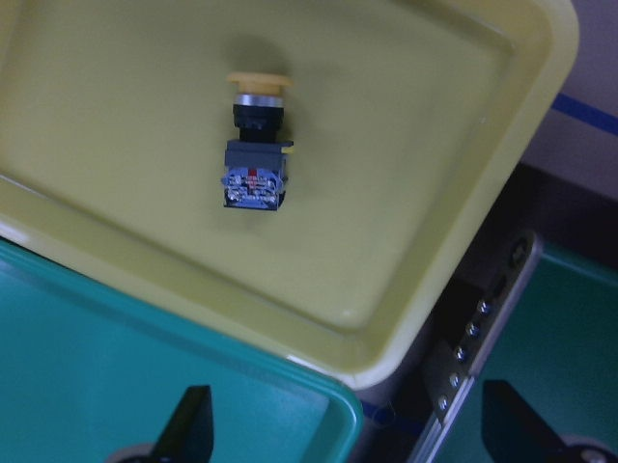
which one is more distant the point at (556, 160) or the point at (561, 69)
the point at (556, 160)
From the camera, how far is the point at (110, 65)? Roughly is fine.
28 cm
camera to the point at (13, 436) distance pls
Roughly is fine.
33 cm
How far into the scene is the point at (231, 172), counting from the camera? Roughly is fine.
26 cm
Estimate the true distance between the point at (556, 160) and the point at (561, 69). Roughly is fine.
6 cm
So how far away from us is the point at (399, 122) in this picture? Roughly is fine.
28 cm
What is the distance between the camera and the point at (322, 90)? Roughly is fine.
27 cm
